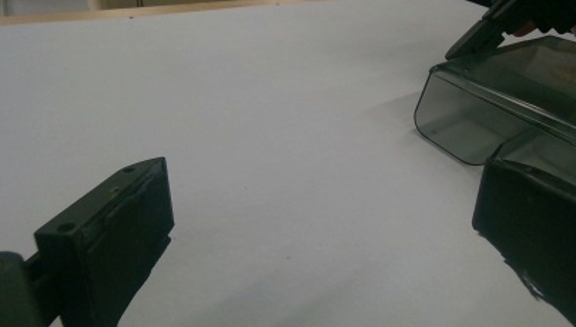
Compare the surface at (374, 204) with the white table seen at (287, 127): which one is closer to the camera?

surface at (374, 204)

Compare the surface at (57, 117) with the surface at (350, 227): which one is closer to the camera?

surface at (350, 227)

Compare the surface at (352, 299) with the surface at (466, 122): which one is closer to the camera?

surface at (352, 299)

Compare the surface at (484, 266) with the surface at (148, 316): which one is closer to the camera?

surface at (148, 316)

